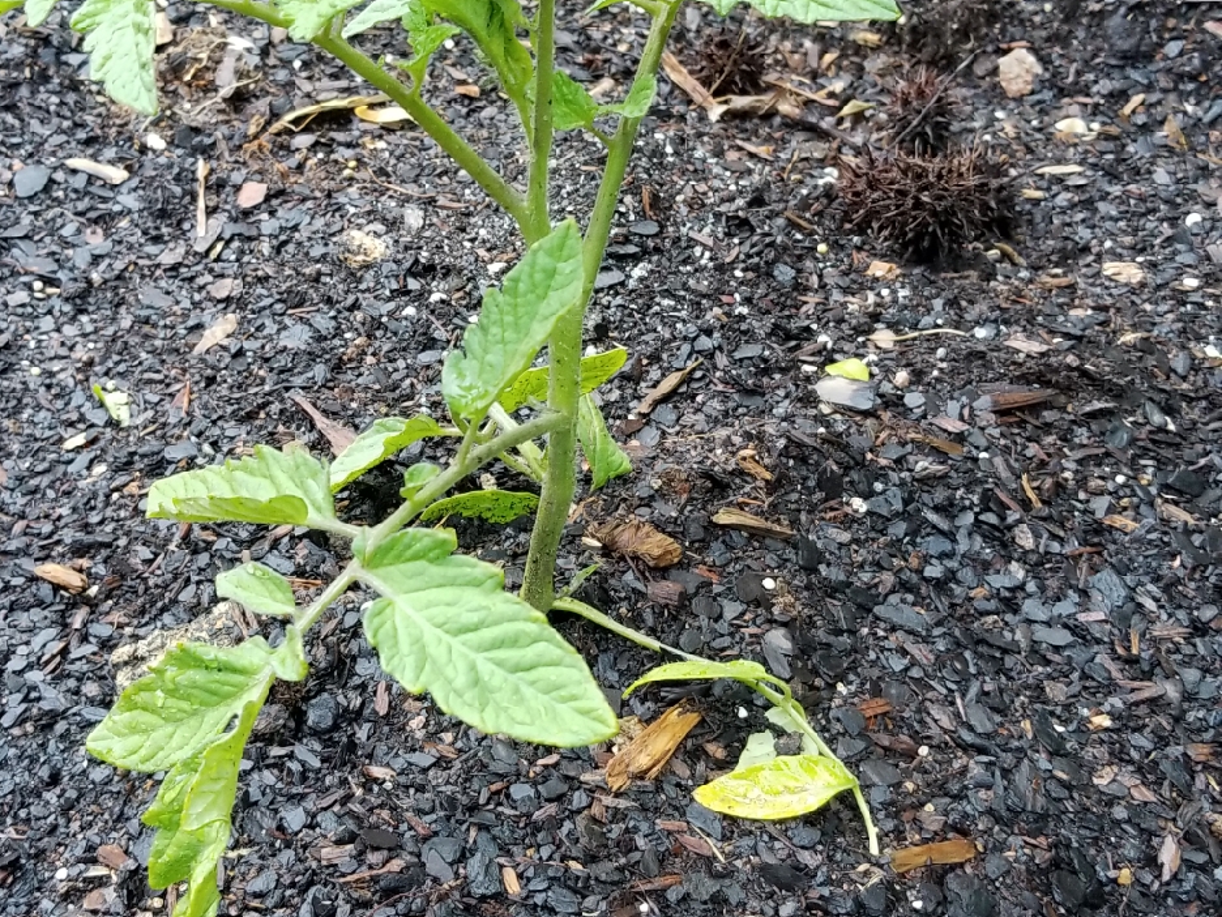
Q1. Measure the small green leaflet at (482, 655) for me, longest side.
a. 10.1 cm
b. 5.8 cm
c. 3.3 cm
A1. b.

Q2. Kindly provide the distance between the young seedling at (507, 12) and the green stem at (548, 30).
A2. 2.1 cm

